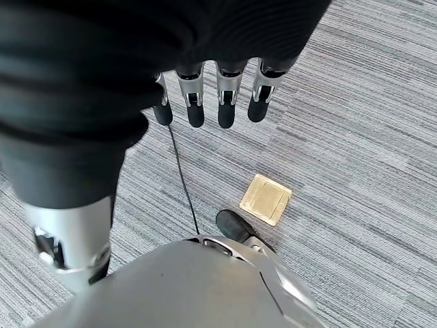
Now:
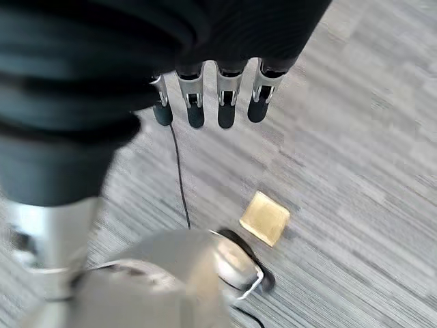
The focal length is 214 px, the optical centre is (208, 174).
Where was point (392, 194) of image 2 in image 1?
[418, 158]
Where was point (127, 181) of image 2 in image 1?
[132, 177]
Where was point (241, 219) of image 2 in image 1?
[241, 202]
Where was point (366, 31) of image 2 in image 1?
out of view
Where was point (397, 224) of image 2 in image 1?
[426, 192]
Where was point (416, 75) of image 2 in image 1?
out of view
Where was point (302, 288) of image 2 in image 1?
[310, 267]
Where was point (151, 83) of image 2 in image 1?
on the gripper
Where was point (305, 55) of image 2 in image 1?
hidden
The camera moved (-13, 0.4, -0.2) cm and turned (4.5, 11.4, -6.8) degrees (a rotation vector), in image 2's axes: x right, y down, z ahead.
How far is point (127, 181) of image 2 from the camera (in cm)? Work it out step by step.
Match in image 1: (132, 177)
Lens distortion: small
Corrected for the turn = (132, 177) rotated by (-4.5, -11.4, 6.8) degrees = (79, 182)
Parallax in x = 79 - 127 = -48 px
Pixels from centre = 79 - 208 = -129 px
Depth = (focal length · move right - pixels from centre · move ahead) / parallax = (214 · (-13) - (-129) · (-0.2)) / (-48) = (-2782 - 25.8) / (-48) = -2807.8 / (-48) = 58.5 cm
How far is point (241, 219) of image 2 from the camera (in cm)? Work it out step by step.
Match in image 1: (241, 202)
Lens distortion: small
Corrected for the turn = (241, 202) rotated by (-4.5, -11.4, 6.8) degrees = (194, 220)
Parallax in x = 194 - 241 = -47 px
Pixels from centre = 194 - 208 = -14 px
Depth = (focal length · move right - pixels from centre · move ahead) / parallax = (214 · (-13) - (-14) · (-0.2)) / (-47) = (-2782 - 2.8) / (-47) = -2784.8 / (-47) = 59.3 cm
